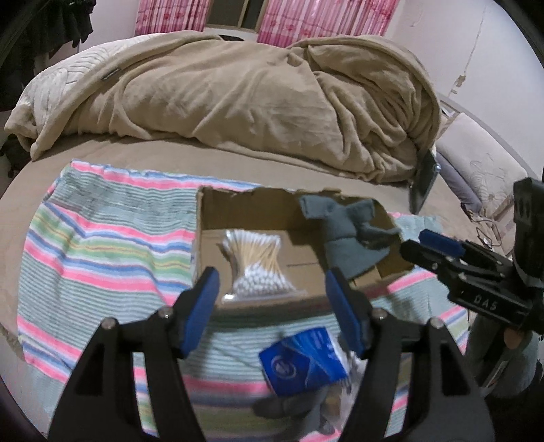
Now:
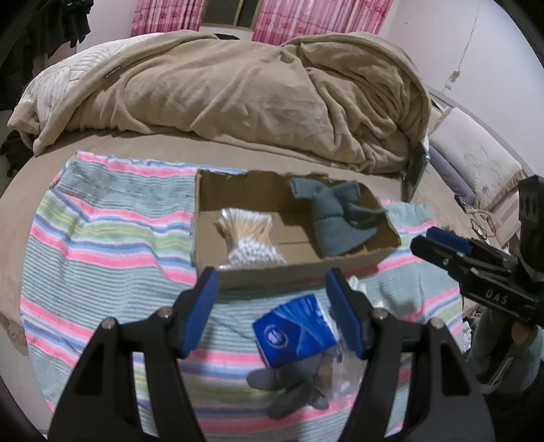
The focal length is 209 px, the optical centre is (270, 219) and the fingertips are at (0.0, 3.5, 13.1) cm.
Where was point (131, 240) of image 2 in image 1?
[128, 261]
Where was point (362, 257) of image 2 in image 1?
[373, 279]
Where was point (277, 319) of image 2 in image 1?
[285, 350]
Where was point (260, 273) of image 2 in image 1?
[267, 302]
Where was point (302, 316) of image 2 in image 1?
[311, 349]
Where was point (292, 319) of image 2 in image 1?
[301, 351]
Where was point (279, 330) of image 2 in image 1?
[288, 361]
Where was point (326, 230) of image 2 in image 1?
[337, 252]
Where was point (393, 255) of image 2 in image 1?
[404, 275]
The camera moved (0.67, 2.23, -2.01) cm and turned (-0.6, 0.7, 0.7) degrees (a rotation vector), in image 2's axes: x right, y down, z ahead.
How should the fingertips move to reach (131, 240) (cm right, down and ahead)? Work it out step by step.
In image 1: (128, 261)
Lens distortion: too large to triangulate
Estimated depth ≈ 20.9 cm
Right of the camera ≈ -16.7 cm
Down from the camera ≈ 2.5 cm
From the fingertips = (right, down, depth) - fingertips = (-16.7, 2.5, 20.9) - (0.0, 3.5, 13.1) = (-16.7, -1.0, 7.8) cm
Would closing now pinch that exact spot? no
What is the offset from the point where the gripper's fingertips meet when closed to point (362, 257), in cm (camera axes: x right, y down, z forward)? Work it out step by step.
In image 1: (373, 279)
Lens distortion: too large to triangulate
Estimated depth ≈ 21.7 cm
Right of the camera ≈ 10.4 cm
Down from the camera ≈ 4.3 cm
From the fingertips = (right, down, depth) - fingertips = (10.4, 4.3, 21.7) - (0.0, 3.5, 13.1) = (10.4, 0.8, 8.6) cm
Would closing now pinch that exact spot? no
